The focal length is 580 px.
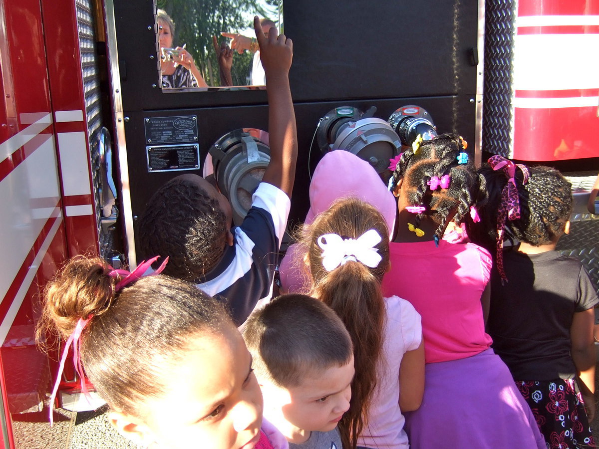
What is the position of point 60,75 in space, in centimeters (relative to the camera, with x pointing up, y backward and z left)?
(54, -209, 87)

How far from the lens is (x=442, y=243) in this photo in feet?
6.45

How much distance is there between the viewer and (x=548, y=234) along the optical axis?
205 cm

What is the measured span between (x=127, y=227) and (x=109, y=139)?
402mm

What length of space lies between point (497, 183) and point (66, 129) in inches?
63.1

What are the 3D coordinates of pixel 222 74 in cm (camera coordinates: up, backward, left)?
(65, -252, 33)

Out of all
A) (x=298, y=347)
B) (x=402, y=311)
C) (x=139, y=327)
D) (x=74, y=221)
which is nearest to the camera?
(x=139, y=327)

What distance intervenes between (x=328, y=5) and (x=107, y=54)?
100 cm

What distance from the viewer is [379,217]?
1775 millimetres

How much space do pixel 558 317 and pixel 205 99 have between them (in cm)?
171

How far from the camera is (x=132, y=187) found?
8.67 ft

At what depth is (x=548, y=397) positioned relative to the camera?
2.03 m

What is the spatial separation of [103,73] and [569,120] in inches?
84.0

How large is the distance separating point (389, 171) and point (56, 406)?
176 cm

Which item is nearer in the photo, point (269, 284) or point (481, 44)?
point (269, 284)

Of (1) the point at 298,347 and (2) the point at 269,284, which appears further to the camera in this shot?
(2) the point at 269,284

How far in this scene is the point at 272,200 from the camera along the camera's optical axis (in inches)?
74.9

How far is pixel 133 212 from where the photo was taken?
2.67m

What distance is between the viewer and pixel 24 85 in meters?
1.68

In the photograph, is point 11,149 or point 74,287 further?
point 11,149

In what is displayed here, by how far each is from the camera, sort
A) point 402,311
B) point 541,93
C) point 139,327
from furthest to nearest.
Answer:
point 541,93 → point 402,311 → point 139,327

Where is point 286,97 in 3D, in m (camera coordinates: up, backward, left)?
(0.46, -2.10, 0.05)

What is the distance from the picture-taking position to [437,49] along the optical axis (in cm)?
279
